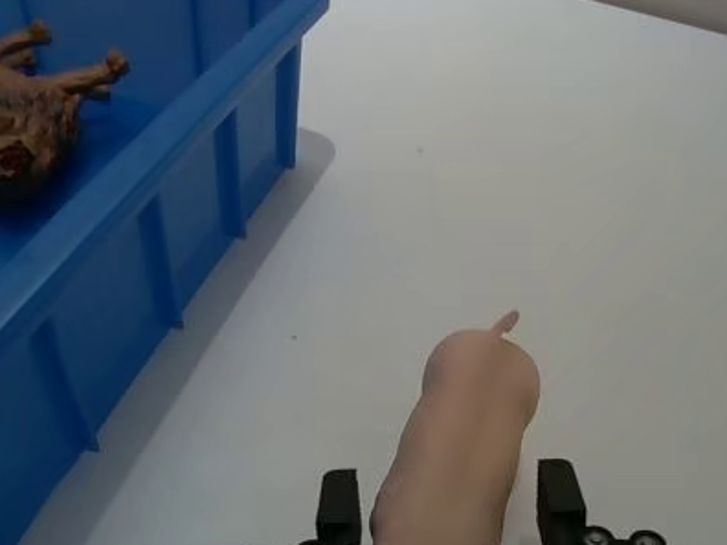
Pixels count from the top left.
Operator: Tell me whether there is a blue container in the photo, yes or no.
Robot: Yes, there is a blue container on the left.
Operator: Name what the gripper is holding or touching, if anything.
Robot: Nothing visible; a pinkish toy is between its fingers
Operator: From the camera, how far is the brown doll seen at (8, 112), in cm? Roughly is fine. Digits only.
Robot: 25
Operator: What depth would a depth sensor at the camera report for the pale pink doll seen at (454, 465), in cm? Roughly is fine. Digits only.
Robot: 15
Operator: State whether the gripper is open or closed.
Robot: The gripper is open.
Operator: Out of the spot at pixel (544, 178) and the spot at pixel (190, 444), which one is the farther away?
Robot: spot at pixel (544, 178)
